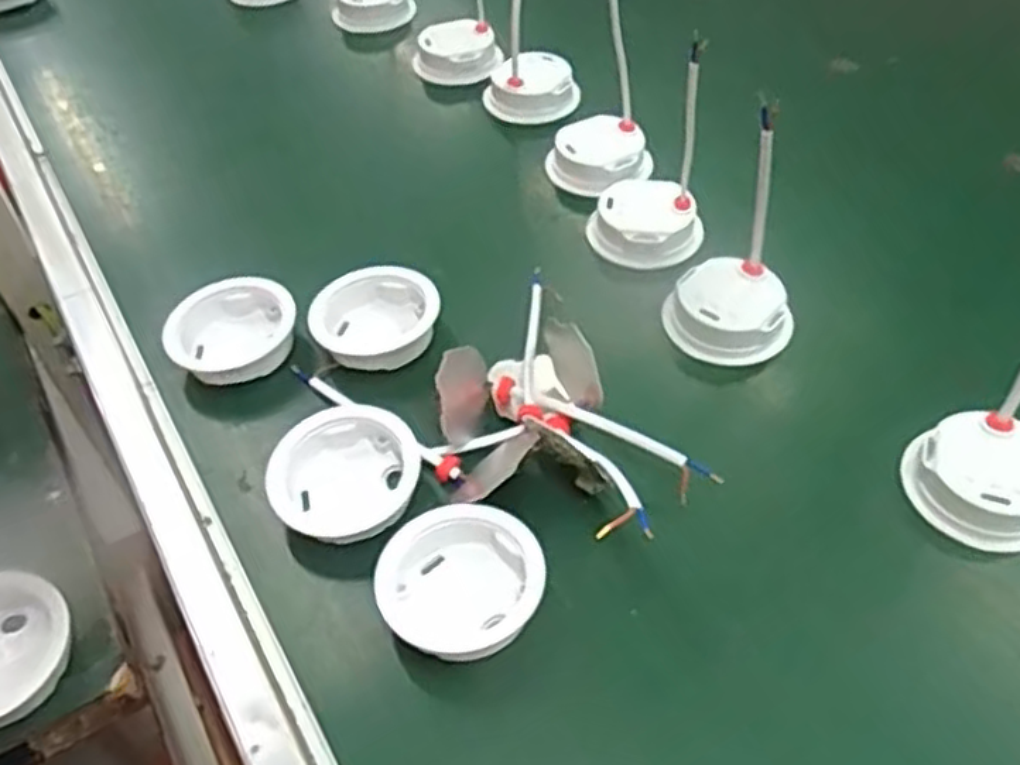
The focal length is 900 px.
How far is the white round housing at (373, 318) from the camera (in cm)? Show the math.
Edges: (306, 317), (438, 317)
Actual size ≈ 7.7 cm
Apparent size = 438 - 306 = 132 px
Depth = focal length * actual size / apparent size = 900 * 7.7 / 132 = 52.5 cm
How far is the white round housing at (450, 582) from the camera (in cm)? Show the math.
Edges: (373, 582), (546, 582)
Actual size ≈ 7.8 cm
Apparent size = 546 - 373 = 173 px
Depth = focal length * actual size / apparent size = 900 * 7.8 / 173 = 40.6 cm
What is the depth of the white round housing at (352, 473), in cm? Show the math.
Edges: (264, 473), (420, 473)
Actual size ≈ 7.8 cm
Apparent size = 420 - 264 = 156 px
Depth = focal length * actual size / apparent size = 900 * 7.8 / 156 = 45.0 cm
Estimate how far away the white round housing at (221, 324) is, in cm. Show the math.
Edges: (161, 331), (294, 331)
Actual size ≈ 7.7 cm
Apparent size = 294 - 161 = 133 px
Depth = focal length * actual size / apparent size = 900 * 7.7 / 133 = 52.1 cm
